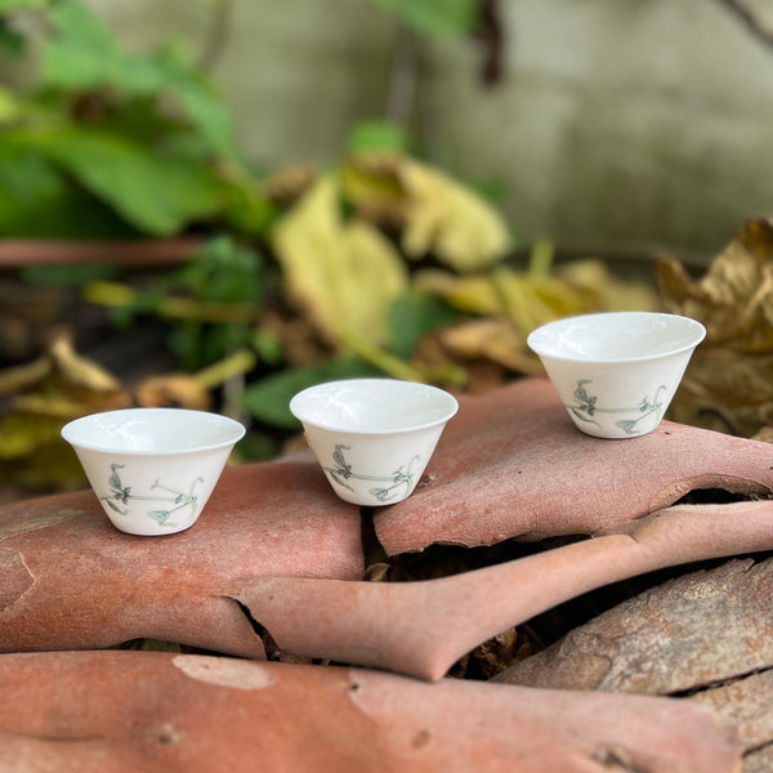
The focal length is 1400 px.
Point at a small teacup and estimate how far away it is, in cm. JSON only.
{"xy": [152, 464], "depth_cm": 43.8}
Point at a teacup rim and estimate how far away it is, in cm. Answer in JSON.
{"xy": [152, 452], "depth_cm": 43.4}
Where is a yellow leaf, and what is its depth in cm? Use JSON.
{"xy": [338, 267], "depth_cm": 81.5}
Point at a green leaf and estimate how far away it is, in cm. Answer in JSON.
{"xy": [138, 179], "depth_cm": 81.9}
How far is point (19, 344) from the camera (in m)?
0.794
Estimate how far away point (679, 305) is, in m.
0.519
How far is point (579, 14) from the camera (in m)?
0.879
